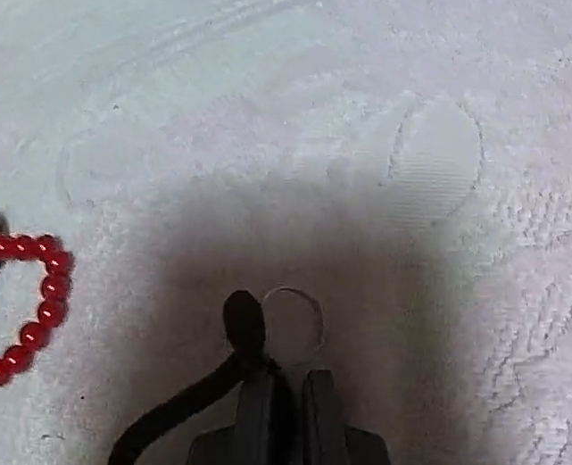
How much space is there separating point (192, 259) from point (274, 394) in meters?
0.057

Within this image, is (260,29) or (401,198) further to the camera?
(260,29)

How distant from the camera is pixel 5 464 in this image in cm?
14.0

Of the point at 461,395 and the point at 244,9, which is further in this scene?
the point at 244,9

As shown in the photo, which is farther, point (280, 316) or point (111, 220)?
point (111, 220)

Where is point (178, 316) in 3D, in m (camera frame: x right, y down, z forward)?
(-0.031, 0.024, 0.152)

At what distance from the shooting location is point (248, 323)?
135 mm

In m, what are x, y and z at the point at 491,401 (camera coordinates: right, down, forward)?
(0.047, 0.039, 0.116)

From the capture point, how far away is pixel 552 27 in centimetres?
17.8

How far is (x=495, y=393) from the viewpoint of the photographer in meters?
0.117

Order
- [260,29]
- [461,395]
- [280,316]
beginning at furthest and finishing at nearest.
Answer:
[260,29] → [280,316] → [461,395]

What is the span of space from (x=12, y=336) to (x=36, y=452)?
4.5 centimetres

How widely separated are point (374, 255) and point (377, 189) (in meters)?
0.023

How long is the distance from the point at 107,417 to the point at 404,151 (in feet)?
0.383

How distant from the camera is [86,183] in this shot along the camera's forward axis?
0.199m

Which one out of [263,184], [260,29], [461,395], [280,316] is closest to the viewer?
[461,395]

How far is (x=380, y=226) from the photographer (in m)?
0.151

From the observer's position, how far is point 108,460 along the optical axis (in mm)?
130

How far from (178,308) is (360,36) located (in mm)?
123

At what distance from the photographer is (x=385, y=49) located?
0.632ft

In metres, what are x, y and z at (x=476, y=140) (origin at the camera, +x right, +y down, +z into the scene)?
(0.058, -0.028, 0.159)

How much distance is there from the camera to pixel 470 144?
0.520 feet

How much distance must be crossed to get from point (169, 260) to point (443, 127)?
0.094 meters
